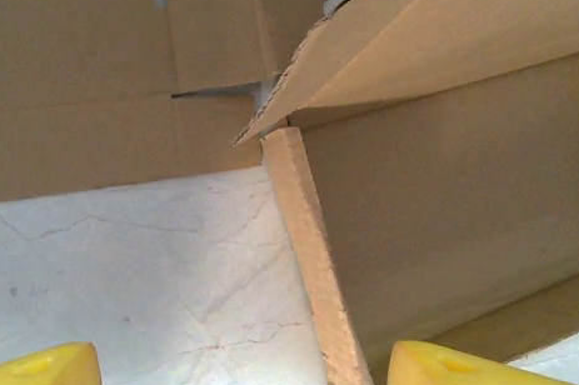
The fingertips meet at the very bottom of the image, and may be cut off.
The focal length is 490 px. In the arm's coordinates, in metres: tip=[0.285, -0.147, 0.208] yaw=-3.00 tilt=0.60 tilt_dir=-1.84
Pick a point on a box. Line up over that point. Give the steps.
Box: pixel (457, 168)
Spot straight below the gripper: (152, 276)
Offset right in the picture ≈ 0.198 m
Offset up in the picture ≈ 0.066 m
Picture right, in the arm's axes = (cos(yaw), sin(yaw)) = (cos(-3.00), sin(-3.00)) = (-0.990, -0.141)
Picture up, in the arm's axes = (-sin(yaw), cos(yaw)) = (0.141, -0.990)
Move = offset right × picture right + offset up × picture up = 0.198 × (-0.990, -0.141) + 0.066 × (0.141, -0.990) = (-0.187, -0.093) m
Target = tip + move = (0.285, -0.147) + (-0.187, -0.093) = (0.098, -0.240) m
Length of the move = √((-0.187)² + (-0.093)²) = 0.209 m
Lined up already (within 0.02 m)? 0.209 ≥ 0.02, so no
